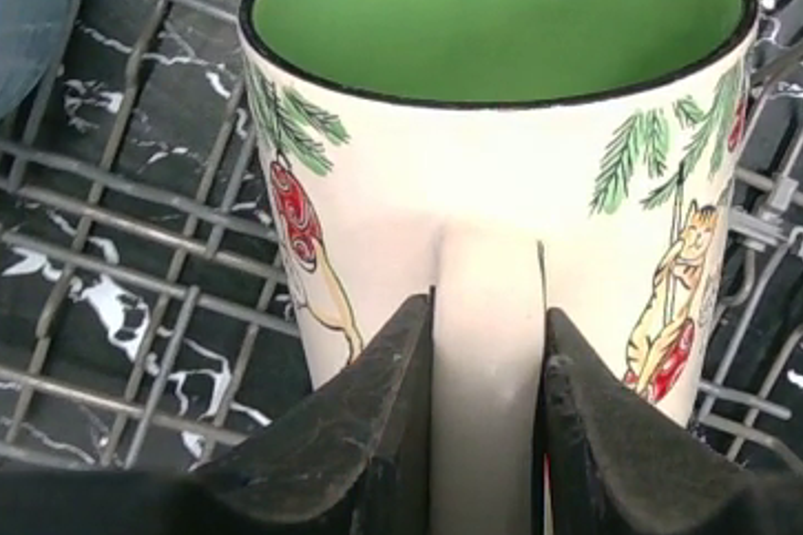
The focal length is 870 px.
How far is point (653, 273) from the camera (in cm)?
15.7
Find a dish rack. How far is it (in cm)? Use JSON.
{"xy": [65, 303], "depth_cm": 26.8}
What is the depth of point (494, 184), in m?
0.137
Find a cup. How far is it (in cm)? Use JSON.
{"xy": [527, 27], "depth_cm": 22.2}
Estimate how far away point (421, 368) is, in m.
0.116
